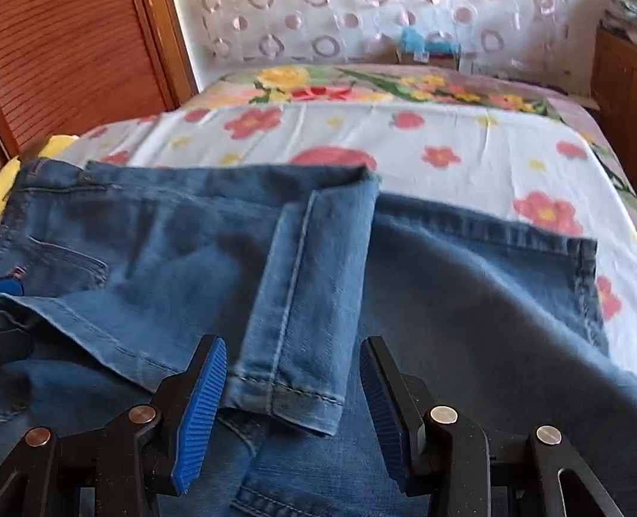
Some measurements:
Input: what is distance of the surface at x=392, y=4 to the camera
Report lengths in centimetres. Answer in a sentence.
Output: It's about 155.7 cm away.
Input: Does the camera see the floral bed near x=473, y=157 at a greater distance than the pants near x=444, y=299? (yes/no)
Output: Yes.
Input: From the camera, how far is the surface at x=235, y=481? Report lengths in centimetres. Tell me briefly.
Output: Maybe 11.9 cm.
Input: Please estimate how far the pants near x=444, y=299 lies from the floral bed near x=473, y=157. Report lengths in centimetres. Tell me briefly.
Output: Close to 16.0 cm.
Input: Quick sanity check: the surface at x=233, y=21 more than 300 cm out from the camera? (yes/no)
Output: No.
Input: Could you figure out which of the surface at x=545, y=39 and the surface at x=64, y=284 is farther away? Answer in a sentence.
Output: I think the surface at x=545, y=39.
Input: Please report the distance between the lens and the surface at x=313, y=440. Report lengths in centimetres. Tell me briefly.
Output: 13.4 cm.
